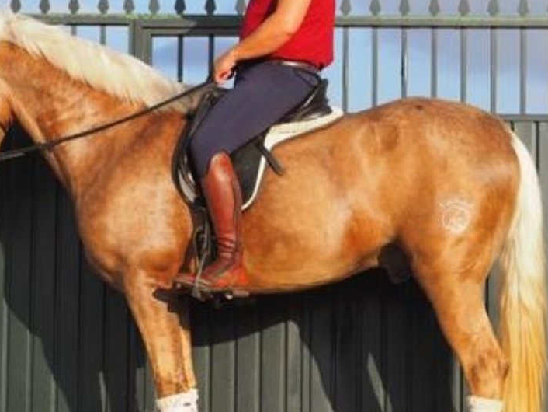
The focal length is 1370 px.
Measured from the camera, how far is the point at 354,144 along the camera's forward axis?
6.99m

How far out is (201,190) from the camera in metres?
6.82

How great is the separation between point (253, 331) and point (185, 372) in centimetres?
99

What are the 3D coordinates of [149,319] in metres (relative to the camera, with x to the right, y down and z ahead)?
(-0.63, 0.57, 6.92)

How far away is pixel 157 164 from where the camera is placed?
701 centimetres

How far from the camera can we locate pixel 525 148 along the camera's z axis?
7.35 m

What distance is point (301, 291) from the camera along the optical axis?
787 centimetres

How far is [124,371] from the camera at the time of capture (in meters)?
8.01

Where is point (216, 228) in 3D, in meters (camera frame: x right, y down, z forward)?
(-0.28, 0.11, 6.72)

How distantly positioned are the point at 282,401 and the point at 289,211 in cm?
151

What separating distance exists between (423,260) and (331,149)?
2.38 feet

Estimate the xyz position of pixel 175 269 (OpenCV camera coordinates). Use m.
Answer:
(-0.50, 0.32, 6.97)

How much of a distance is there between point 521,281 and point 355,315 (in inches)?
46.4

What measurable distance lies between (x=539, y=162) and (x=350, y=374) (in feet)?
5.37

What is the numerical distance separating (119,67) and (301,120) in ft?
3.48

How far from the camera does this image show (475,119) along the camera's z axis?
23.3 feet

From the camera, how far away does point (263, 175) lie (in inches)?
272

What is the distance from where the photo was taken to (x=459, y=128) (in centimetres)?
701
